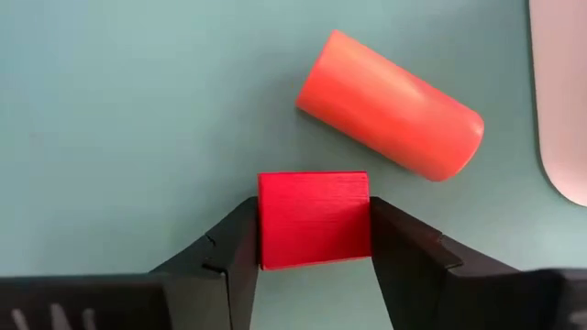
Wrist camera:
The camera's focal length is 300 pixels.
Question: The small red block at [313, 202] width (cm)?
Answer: roughly 3.6 centimetres

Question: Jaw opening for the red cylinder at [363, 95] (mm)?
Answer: roughly 27 millimetres

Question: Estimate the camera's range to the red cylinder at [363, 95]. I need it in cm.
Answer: roughly 9.6 centimetres

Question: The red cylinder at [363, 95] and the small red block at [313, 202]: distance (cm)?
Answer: roughly 3.8 centimetres

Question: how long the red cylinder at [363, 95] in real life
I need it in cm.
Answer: roughly 6.0 centimetres

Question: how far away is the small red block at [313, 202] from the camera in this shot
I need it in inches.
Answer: roughly 3.8 inches

